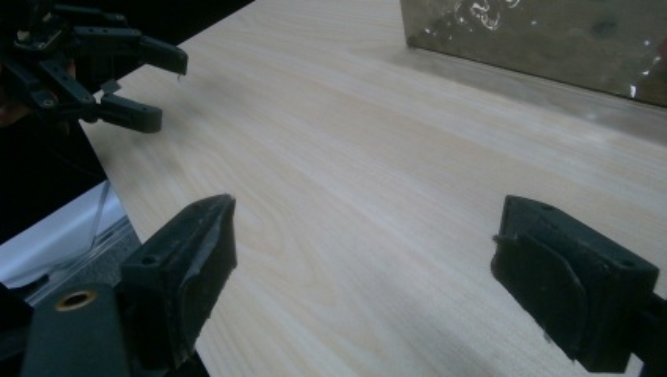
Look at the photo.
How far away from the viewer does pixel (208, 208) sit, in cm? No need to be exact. Along the camera's viewing axis, pixel (208, 208) is 9 cm out.
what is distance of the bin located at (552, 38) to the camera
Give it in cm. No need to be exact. The estimated depth of the bin located at (552, 38) from the camera is 20 cm.
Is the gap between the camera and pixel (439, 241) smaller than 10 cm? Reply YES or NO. NO
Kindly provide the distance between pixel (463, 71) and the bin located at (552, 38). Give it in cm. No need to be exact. In the real scene, pixel (463, 71) and the bin located at (552, 38) are separated by 7 cm, point to point.
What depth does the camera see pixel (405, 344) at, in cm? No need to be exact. In this image, the depth of pixel (405, 344) is roughly 14 cm.
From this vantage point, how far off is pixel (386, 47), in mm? The camera sees pixel (386, 47) at a depth of 314 mm.
